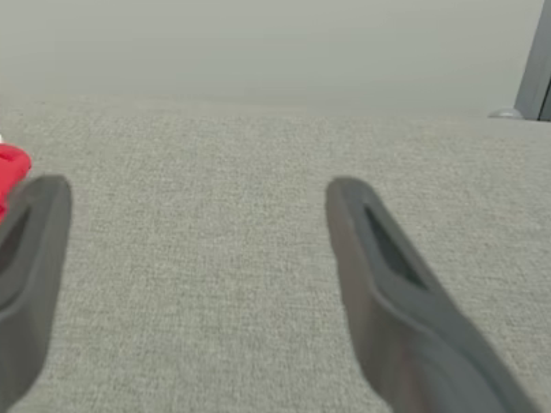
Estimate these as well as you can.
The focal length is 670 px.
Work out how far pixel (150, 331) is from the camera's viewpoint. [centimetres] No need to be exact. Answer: 25 cm.
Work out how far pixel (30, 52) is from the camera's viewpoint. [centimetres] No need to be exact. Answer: 71 cm.
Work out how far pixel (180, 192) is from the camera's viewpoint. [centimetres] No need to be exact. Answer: 32 cm.
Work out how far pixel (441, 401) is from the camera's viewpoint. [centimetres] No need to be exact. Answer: 7 cm.
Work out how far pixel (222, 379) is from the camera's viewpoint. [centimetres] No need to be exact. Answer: 23 cm.
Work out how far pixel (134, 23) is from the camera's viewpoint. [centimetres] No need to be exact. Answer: 69 cm.
